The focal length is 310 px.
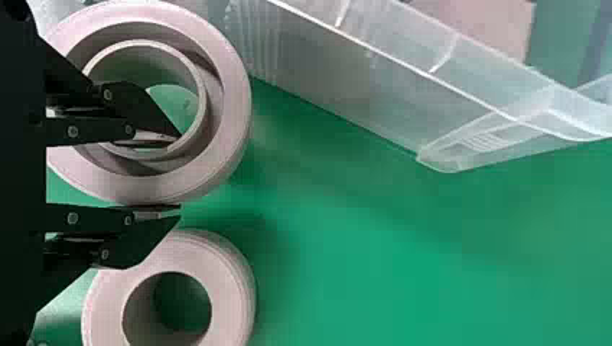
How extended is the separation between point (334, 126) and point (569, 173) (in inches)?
8.85

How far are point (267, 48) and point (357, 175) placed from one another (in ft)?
0.401

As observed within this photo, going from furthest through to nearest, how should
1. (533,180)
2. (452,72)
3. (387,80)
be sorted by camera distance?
(533,180), (387,80), (452,72)

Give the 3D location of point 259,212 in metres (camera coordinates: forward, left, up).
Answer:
(0.246, 0.038, -0.029)

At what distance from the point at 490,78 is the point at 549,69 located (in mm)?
116

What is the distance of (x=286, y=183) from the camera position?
0.252 m

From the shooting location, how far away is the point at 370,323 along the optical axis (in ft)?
0.798

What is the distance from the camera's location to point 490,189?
0.274 m

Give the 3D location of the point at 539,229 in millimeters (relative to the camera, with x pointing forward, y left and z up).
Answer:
(272, -205, -48)

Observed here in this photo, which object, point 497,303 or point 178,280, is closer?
point 178,280

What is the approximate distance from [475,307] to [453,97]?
189 mm

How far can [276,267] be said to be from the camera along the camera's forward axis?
0.242 m

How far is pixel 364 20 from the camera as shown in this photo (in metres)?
0.134

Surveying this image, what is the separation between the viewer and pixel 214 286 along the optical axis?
7.29 inches

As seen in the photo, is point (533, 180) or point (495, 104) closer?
point (495, 104)

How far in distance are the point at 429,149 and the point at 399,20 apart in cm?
12.9

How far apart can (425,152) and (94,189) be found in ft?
0.717

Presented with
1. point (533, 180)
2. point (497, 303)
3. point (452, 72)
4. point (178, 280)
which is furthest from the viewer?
point (533, 180)

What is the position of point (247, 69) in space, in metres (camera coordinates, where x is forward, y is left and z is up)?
(0.250, 0.048, 0.085)

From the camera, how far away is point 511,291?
260 mm

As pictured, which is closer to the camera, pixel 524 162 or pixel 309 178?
pixel 309 178

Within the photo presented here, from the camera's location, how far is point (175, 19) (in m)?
0.146

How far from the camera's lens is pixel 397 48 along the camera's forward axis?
13.7cm
